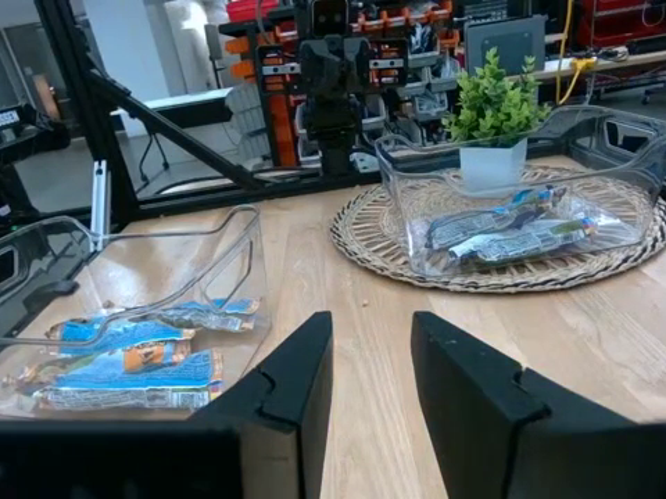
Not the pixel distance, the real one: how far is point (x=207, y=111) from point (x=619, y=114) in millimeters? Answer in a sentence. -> The straight-line distance between point (x=207, y=111) and point (x=619, y=114) is 3564 mm.
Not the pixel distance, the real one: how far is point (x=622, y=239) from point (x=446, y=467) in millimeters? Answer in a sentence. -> The straight-line distance between point (x=622, y=239) and point (x=446, y=467) is 431 mm.
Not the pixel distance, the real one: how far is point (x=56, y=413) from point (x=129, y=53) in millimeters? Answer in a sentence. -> The straight-line distance between point (x=56, y=413) and point (x=129, y=53) is 5280 mm.
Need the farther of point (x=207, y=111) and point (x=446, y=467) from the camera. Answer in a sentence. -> Ranking point (x=207, y=111) and point (x=446, y=467) by depth, the farther comes out as point (x=207, y=111).
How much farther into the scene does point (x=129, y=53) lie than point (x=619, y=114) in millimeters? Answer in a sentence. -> From the camera, point (x=129, y=53) is more distant than point (x=619, y=114) by 4235 mm.
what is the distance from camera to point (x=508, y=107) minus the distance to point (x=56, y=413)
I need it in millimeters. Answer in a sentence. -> Behind point (x=56, y=413), at a greater camera distance, sits point (x=508, y=107), by 218 mm.
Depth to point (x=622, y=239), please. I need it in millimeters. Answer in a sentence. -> The depth at point (x=622, y=239) is 428 mm.
